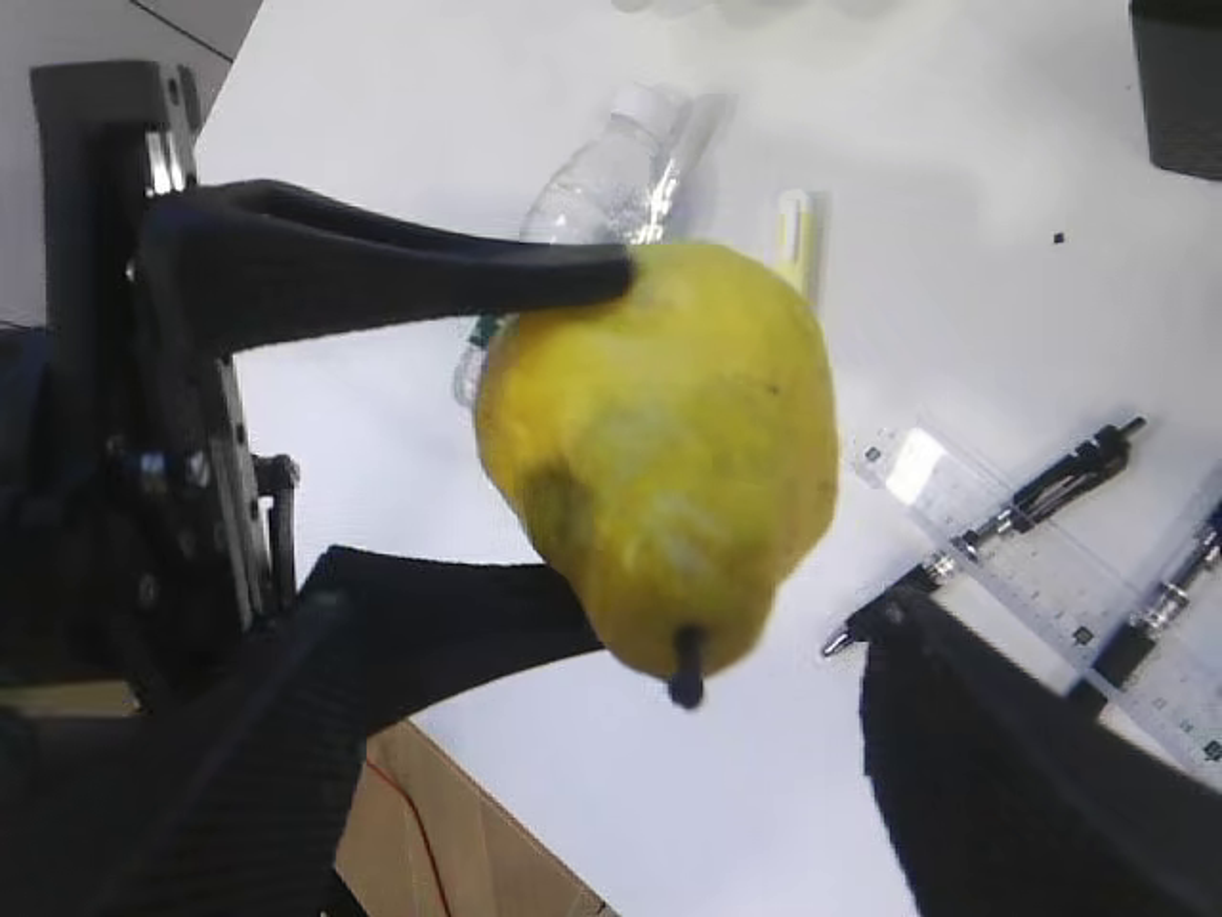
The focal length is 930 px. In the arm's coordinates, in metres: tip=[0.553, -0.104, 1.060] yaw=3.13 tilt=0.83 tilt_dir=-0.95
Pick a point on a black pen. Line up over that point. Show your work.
Black pen: pixel (1096, 459)
Where the gripper would land: (670, 618)
Offset right in the image ≈ 0.039 m
Offset up in the image ≈ 0.055 m
Image right, in the arm's axes = (cos(yaw), sin(yaw)) = (cos(3.13), sin(3.13)) = (-1.000, 0.012)
Image up, in the arm's axes = (-sin(yaw), cos(yaw)) = (-0.012, -1.000)
Move = offset right × image right + offset up × image up = 0.039 × (-1.000, 0.012) + 0.055 × (-0.012, -1.000) = (-0.040, -0.055) m
New position = tip + move = (0.553, -0.104) + (-0.040, -0.055) = (0.513, -0.159) m
Length of the move = √((-0.040)² + (-0.055)²) = 0.068 m
Lined up before the move (within 0.02 m)? 0.068 ≥ 0.02, so no
